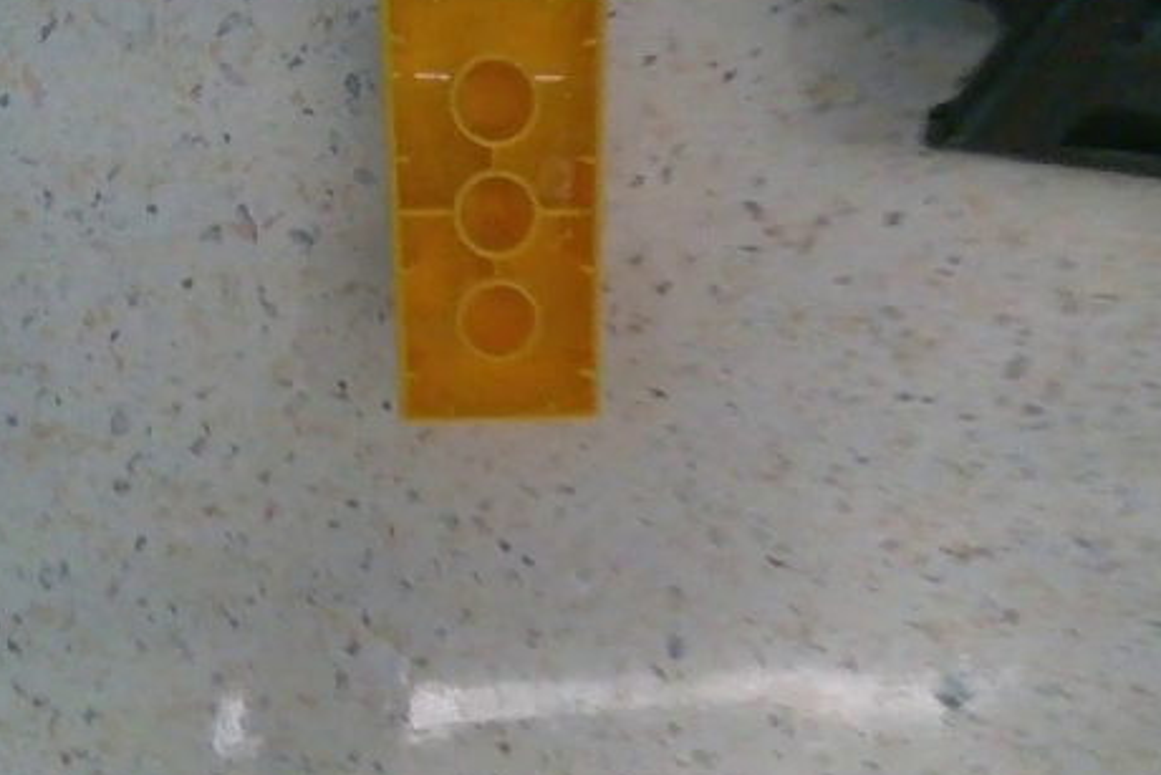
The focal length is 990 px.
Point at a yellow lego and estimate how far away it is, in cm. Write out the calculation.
Location: (493, 59)
Opposite edges: (392, 198), (599, 198)
Size in pixels = 599 - 392 = 207 px
Real size: about 3.1 cm
Depth = focal length * real size / size in pixels = 990 * 3.1 / 207 = 14.8 cm
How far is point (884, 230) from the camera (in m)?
0.17
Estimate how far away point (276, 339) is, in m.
0.17
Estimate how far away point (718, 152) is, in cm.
16.7
